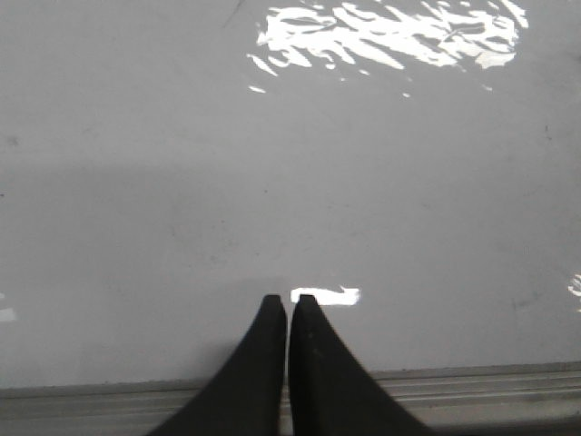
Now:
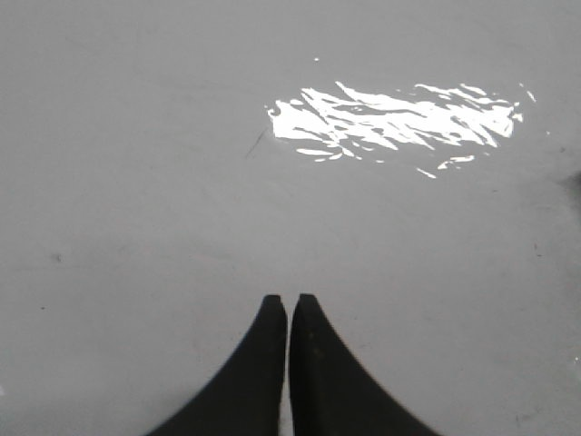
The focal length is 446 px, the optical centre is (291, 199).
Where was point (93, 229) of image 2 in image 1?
[52, 109]
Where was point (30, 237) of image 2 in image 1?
out of view
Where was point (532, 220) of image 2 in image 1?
[544, 99]
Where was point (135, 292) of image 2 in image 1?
[106, 178]
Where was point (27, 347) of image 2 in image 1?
out of view
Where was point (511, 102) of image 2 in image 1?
out of view
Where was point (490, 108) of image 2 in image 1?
out of view
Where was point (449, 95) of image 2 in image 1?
out of view
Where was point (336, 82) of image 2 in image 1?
out of view
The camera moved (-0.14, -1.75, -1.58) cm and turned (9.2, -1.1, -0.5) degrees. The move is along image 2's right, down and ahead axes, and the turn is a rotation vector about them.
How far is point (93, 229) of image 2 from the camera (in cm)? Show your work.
Match in image 1: (52, 109)
Lens distortion: small
Without the rotation = (52, 109) rotated by (-9.2, 1.1, 0.5) degrees = (68, 180)
Disparity in y = 180 - 229 = -49 px
Pixels from centre = 180 - 199 = -19 px
Depth = (focal length * move down - pixels from centre * move ahead) / disparity = (446 * (-1.75) - (-19) * (-1.58)) / (-49) = (-780.5 - 30.02) / (-49) = -810.52 / (-49) = 16.5 cm
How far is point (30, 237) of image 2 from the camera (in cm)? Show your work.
Match in image 1: out of view, so can't triangulate
Estimated depth ~ 17.1 cm
